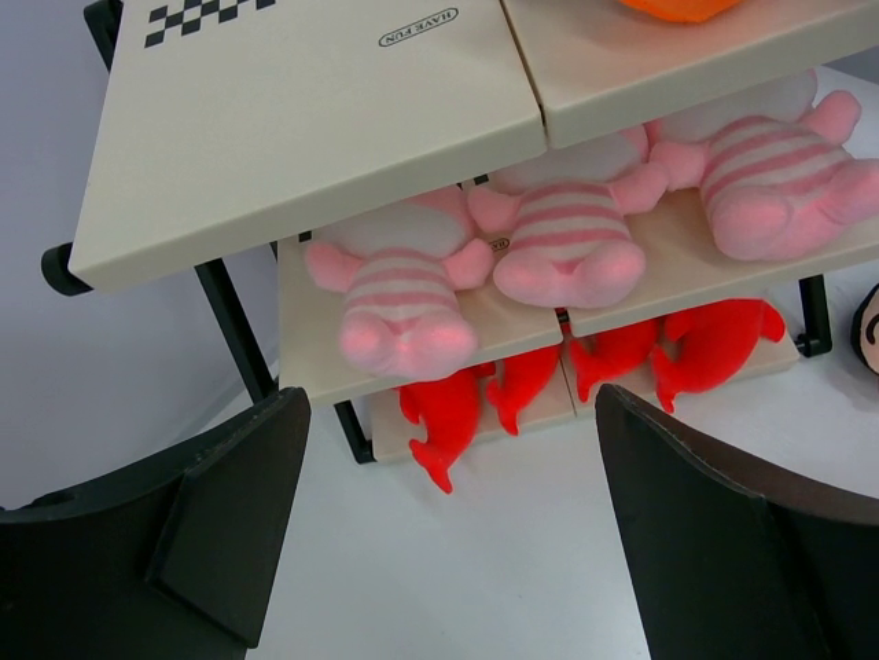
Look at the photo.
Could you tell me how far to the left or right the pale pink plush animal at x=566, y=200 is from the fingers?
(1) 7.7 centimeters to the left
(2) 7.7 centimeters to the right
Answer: 2
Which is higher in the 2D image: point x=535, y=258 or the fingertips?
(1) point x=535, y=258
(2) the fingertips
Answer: 1
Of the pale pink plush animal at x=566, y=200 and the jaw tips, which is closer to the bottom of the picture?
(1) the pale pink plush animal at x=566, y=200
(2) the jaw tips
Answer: 2
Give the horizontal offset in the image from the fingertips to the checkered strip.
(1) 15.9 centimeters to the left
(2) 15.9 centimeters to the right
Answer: 1
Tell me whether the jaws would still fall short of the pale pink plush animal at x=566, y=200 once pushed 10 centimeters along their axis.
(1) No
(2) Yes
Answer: 2
